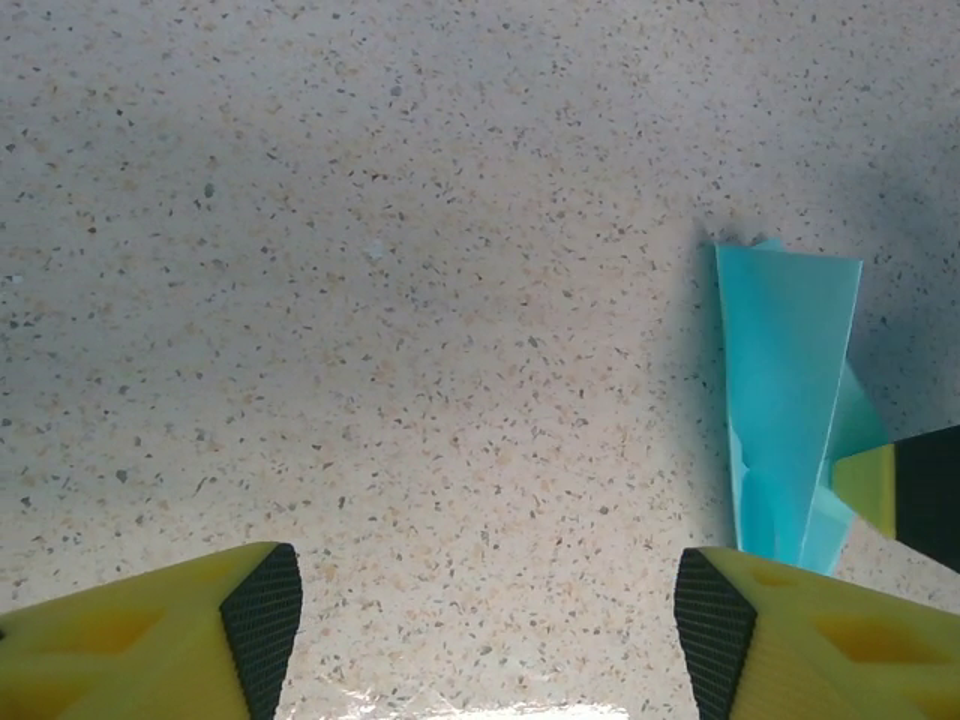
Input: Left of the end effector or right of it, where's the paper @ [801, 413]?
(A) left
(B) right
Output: B
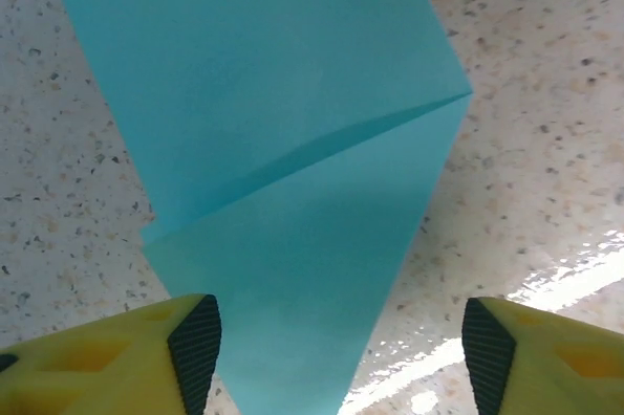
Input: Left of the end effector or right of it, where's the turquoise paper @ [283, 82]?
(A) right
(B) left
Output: B
